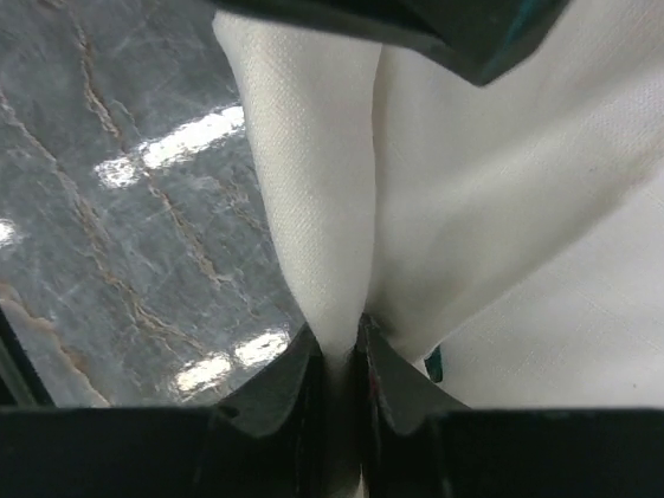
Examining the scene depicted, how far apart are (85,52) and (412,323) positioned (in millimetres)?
133

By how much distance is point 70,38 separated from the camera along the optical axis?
14.9 cm

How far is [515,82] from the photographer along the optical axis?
0.126 m

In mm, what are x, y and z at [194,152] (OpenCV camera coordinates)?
(-44, -31, 151)

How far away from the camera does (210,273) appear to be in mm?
157

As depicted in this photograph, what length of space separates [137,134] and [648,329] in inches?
7.05

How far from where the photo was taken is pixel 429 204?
13.3cm

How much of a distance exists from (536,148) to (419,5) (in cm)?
7.8

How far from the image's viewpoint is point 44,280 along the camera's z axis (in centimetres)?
16.1

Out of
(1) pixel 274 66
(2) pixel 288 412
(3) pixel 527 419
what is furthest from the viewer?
(1) pixel 274 66

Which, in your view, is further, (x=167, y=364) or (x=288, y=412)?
(x=167, y=364)

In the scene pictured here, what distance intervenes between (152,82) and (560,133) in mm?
123

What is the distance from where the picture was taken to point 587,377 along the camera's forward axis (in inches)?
5.94

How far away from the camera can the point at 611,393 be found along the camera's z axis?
15.1cm

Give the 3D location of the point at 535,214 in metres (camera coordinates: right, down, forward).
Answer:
(0.056, -0.009, 0.125)

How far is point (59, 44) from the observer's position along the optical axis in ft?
0.489

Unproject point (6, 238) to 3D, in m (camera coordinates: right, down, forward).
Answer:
(-0.110, -0.004, 0.159)

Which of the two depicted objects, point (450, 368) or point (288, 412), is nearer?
point (288, 412)

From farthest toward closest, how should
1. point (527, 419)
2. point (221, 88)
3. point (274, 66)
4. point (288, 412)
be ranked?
1. point (221, 88)
2. point (274, 66)
3. point (288, 412)
4. point (527, 419)

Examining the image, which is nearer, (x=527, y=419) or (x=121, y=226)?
(x=527, y=419)

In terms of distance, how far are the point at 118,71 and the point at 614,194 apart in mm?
152

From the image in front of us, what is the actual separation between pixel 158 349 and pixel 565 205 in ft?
0.452

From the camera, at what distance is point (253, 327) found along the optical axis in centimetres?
15.9
